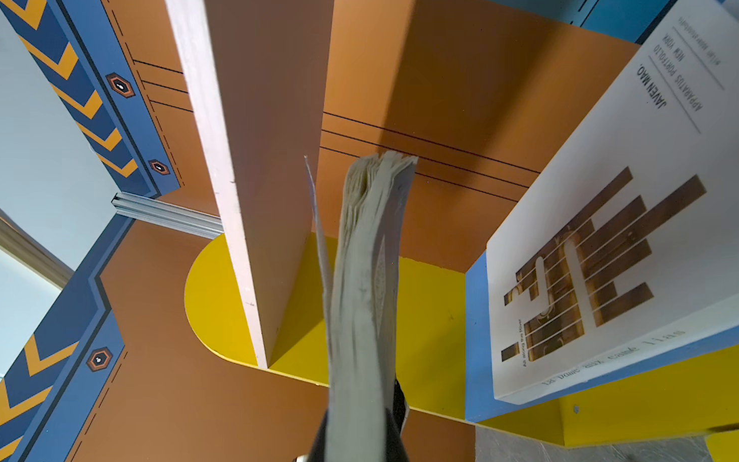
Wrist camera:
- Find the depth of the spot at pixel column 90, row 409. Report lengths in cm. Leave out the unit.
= 64.1
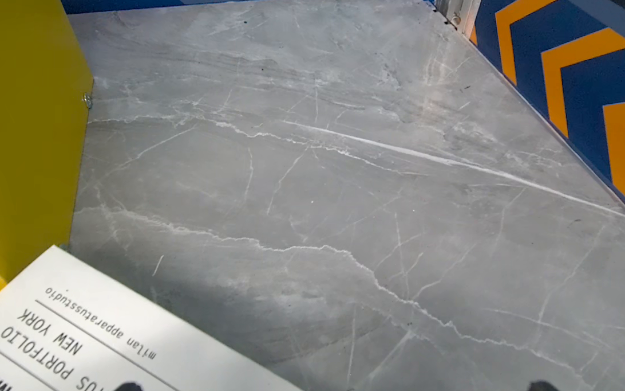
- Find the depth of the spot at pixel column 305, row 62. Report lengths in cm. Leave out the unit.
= 33.5
